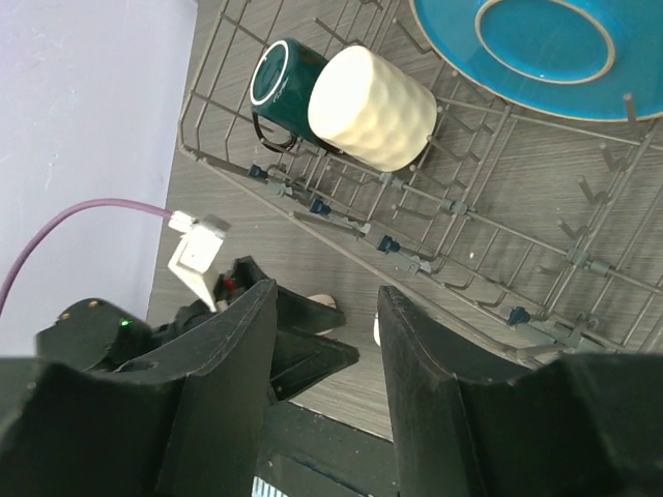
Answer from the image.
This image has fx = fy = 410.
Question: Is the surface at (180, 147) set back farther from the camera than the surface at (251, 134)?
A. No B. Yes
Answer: A

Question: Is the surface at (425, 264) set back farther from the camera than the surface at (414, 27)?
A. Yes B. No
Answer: B

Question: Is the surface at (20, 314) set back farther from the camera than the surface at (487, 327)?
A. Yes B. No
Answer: A

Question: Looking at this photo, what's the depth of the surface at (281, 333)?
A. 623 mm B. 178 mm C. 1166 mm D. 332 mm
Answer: D

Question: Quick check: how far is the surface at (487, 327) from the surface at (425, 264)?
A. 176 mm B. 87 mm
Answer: B

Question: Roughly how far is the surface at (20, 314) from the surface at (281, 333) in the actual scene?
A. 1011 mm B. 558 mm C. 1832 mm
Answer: B

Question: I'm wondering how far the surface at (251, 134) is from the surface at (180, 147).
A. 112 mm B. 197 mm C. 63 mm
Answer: B

